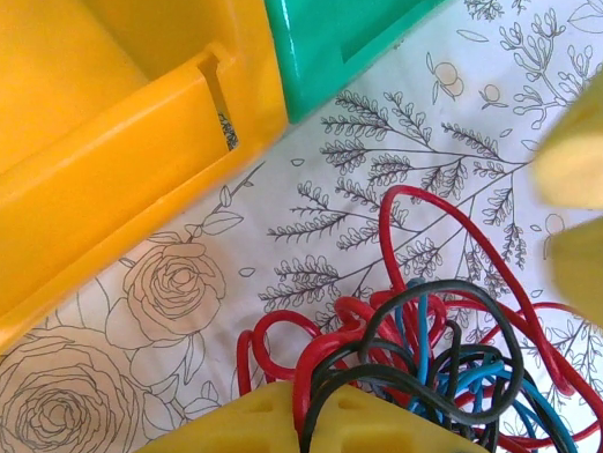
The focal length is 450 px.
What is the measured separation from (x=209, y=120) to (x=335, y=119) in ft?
0.209

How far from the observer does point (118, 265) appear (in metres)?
0.119

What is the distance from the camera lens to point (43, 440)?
0.107m

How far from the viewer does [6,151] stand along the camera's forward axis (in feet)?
0.369

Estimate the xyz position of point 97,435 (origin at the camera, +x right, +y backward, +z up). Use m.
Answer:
(-0.051, -0.110, -0.053)

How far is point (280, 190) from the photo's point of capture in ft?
0.450

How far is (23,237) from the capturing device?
0.255ft

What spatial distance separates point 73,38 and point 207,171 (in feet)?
0.207

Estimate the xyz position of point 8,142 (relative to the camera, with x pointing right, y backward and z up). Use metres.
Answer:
(-0.074, -0.113, 0.021)

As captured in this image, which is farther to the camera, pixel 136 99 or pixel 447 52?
pixel 447 52

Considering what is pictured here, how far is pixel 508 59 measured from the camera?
0.176 metres

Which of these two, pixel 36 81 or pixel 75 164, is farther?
pixel 36 81

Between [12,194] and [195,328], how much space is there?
0.062 m

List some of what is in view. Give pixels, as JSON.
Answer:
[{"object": "cables", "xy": [467, 357]}]

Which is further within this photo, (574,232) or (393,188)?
(393,188)

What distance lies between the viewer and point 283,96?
100mm

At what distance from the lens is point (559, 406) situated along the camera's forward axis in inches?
6.12

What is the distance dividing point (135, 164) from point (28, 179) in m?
0.019
